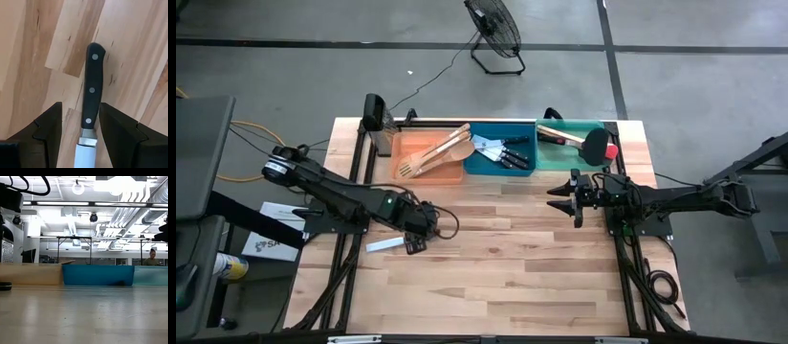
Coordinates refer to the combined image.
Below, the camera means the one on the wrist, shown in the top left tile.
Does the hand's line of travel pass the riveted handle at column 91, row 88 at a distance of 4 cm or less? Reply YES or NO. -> YES
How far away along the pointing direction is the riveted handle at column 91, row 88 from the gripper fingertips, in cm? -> About 6.3 cm
